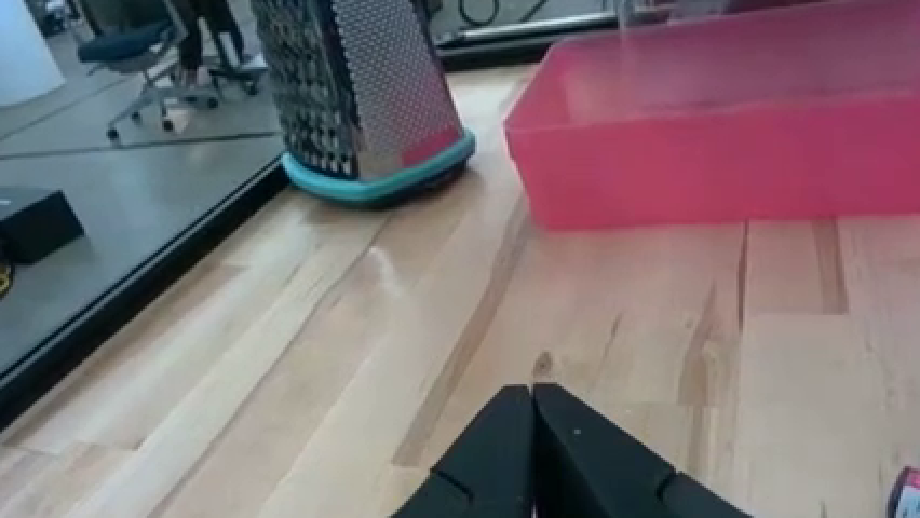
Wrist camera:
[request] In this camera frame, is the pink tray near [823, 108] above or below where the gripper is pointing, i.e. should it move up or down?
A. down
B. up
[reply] B
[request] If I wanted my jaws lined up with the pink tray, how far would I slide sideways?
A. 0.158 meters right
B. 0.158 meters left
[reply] A
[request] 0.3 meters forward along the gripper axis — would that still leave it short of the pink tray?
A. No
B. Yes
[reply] A
